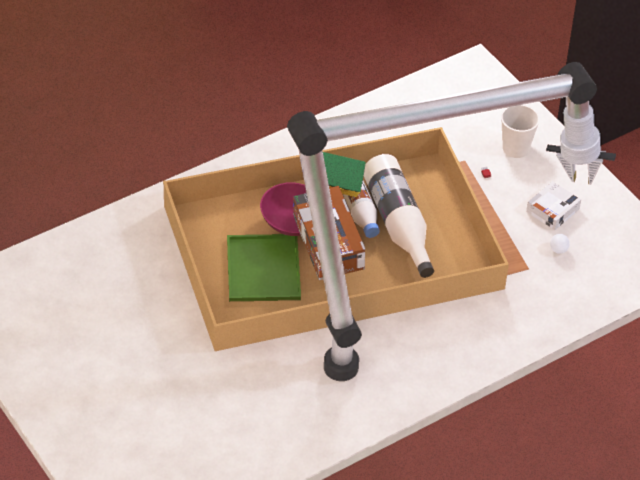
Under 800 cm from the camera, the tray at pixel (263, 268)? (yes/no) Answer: Yes
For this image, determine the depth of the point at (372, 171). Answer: 435 cm
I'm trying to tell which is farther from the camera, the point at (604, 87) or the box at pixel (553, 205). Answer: The point at (604, 87)
